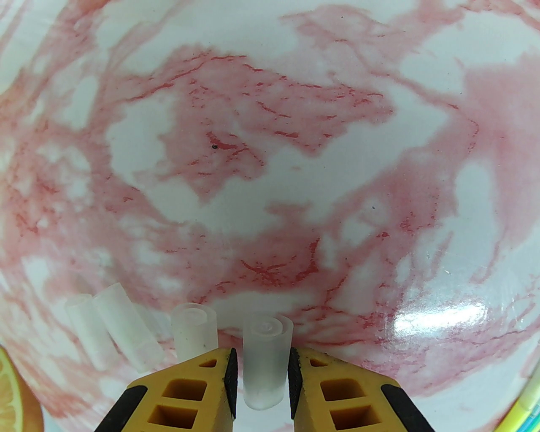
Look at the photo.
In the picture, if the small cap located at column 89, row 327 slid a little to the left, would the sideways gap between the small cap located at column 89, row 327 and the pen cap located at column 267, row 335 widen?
yes
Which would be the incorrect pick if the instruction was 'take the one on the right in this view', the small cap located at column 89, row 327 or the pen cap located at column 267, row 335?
the small cap
